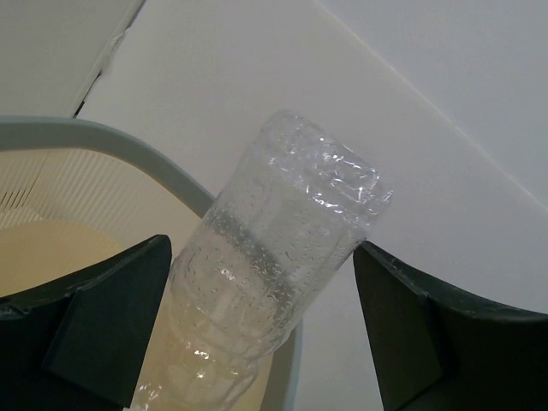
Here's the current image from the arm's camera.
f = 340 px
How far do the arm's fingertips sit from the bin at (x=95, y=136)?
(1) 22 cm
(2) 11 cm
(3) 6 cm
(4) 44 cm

(1) 22 cm

